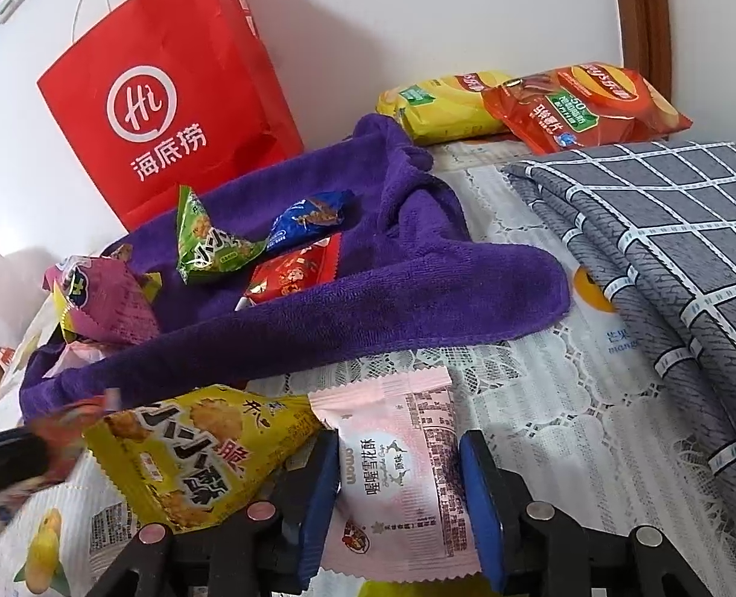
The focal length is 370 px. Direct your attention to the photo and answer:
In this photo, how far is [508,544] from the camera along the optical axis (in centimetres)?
6.1

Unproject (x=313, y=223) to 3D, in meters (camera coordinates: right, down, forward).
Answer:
(-0.036, -0.049, 0.239)

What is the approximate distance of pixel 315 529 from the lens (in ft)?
0.245

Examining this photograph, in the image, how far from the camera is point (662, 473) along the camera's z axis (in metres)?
0.083

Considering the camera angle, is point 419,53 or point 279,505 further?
point 419,53

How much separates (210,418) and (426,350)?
8.9 cm

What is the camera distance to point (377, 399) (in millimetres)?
127

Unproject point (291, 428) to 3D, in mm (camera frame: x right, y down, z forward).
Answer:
(-27, 45, 123)

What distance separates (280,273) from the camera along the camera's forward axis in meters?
0.179

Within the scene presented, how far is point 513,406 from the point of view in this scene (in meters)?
0.122

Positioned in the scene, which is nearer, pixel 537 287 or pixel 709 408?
pixel 709 408

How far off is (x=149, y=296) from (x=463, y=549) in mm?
262

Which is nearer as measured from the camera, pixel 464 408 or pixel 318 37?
pixel 464 408

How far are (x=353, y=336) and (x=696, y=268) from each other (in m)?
0.145

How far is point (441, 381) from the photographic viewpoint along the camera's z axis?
132mm

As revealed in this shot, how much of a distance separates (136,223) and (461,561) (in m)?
0.459

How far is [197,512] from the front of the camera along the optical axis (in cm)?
9.2
